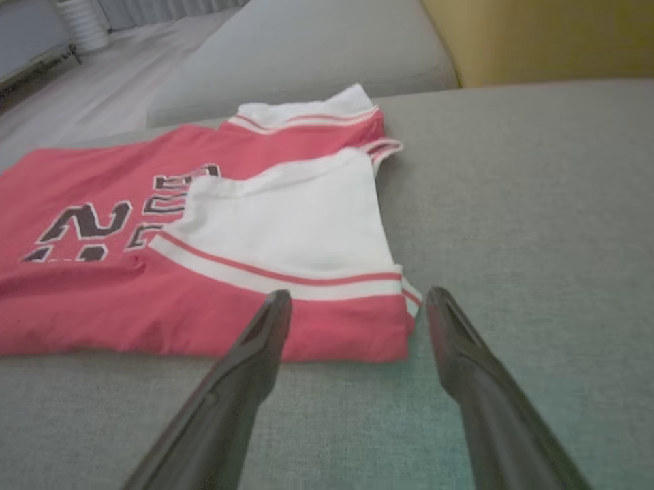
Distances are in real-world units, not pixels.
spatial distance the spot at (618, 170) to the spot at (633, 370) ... 16cm
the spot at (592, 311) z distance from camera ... 15cm
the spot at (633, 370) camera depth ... 13cm
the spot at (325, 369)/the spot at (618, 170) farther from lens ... The spot at (618, 170)
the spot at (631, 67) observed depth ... 42cm
